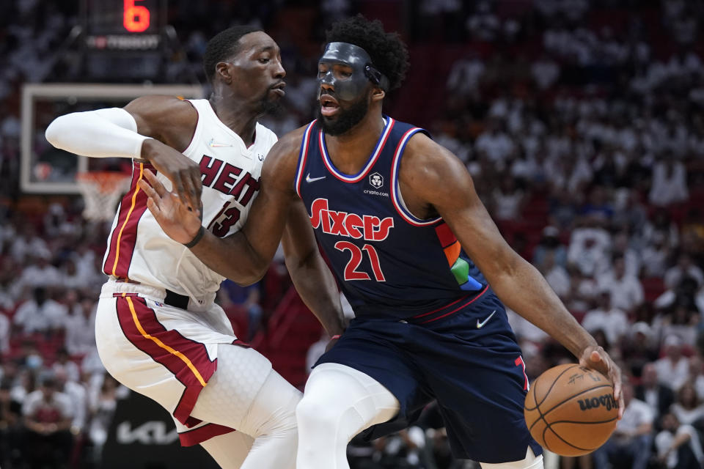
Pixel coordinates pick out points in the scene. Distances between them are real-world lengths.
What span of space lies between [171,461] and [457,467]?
3.08 meters

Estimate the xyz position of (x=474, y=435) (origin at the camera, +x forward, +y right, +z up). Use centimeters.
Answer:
(456, 59, -97)

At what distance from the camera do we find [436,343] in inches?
176

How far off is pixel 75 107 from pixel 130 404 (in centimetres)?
341

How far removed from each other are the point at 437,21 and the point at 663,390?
532 inches

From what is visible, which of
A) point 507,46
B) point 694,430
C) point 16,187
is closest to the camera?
point 694,430

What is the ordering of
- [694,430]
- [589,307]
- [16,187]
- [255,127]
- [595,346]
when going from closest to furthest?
[595,346] → [255,127] → [694,430] → [589,307] → [16,187]

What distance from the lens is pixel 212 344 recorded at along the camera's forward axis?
4402 millimetres

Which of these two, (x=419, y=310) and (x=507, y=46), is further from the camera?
(x=507, y=46)

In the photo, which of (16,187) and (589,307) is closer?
(589,307)

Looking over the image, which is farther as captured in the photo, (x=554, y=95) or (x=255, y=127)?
(x=554, y=95)

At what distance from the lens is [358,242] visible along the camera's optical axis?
14.5ft

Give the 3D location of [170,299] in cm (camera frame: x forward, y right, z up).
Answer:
(450, -86, -31)

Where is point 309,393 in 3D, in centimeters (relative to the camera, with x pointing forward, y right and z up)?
(412, -19, -69)

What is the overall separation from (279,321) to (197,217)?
424 inches

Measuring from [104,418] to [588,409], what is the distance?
9110 millimetres

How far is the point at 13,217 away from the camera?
1711cm

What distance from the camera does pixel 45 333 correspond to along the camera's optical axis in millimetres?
14750

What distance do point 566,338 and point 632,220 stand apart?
39.7ft

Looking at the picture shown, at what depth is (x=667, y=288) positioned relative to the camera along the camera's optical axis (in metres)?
14.5

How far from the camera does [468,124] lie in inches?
750

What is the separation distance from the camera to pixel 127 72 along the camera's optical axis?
37.7 feet

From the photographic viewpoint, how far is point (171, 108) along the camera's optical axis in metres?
4.59
